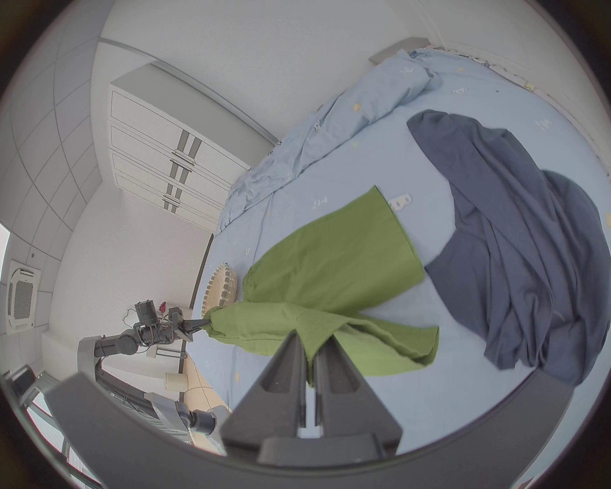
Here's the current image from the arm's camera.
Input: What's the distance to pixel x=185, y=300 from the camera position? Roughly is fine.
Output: 284 centimeters
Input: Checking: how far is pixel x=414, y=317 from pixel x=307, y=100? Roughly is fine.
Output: 167 centimeters
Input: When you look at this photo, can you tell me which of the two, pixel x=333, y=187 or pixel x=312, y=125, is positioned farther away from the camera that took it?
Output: pixel x=312, y=125
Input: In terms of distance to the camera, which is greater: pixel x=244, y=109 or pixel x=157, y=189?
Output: pixel x=157, y=189
